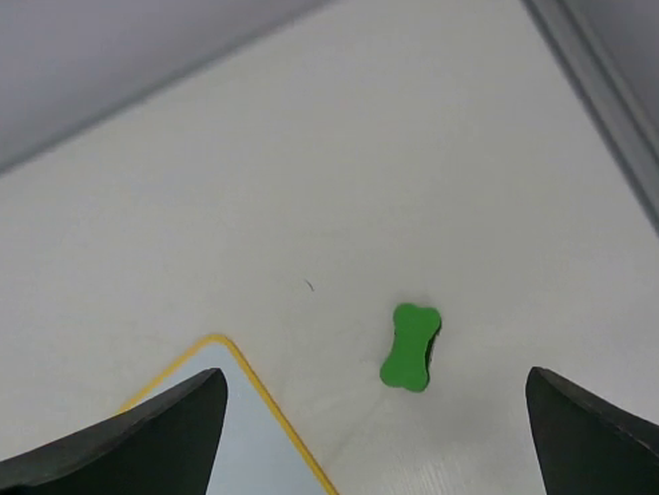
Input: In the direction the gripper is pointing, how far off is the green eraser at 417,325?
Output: 7.8 in
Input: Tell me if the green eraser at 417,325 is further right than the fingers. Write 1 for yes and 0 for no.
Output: 1
